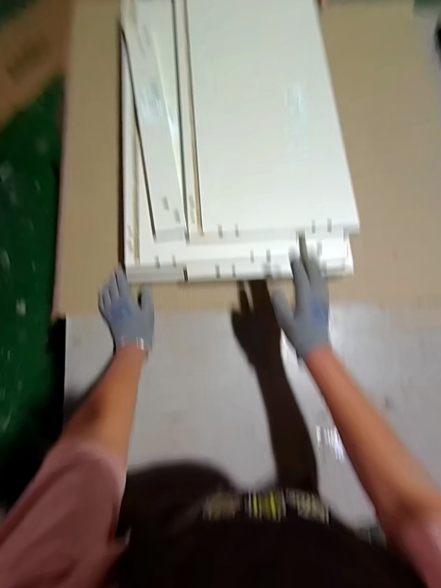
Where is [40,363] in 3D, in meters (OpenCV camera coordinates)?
(-0.811, 0.311, 1.305)

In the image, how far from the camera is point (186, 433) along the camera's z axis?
56.7cm

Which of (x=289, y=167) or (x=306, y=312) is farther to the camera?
(x=289, y=167)

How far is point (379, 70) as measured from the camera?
0.869 metres

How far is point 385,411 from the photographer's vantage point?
59.1 cm

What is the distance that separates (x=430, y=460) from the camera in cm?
56.4

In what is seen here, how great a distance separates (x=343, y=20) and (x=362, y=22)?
65 mm

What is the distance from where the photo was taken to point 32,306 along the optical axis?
51.59 inches

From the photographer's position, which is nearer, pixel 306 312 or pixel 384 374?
pixel 306 312

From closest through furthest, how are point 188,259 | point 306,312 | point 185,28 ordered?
1. point 306,312
2. point 188,259
3. point 185,28

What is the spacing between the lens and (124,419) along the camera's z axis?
390mm

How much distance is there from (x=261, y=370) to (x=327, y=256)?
260 mm

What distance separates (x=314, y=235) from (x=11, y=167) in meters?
1.562

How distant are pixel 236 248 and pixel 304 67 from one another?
17.00 inches

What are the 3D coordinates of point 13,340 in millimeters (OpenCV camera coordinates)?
(-923, 207, 1284)

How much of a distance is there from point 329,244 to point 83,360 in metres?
0.530

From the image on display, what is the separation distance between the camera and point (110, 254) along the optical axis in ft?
1.996

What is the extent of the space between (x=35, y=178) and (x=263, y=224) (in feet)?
4.345

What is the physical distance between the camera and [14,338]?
128.7 centimetres

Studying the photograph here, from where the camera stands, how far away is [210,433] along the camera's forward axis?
0.574 meters

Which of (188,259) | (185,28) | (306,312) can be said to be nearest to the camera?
(306,312)

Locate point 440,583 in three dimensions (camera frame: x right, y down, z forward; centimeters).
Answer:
(18.1, 23.9, 26.1)
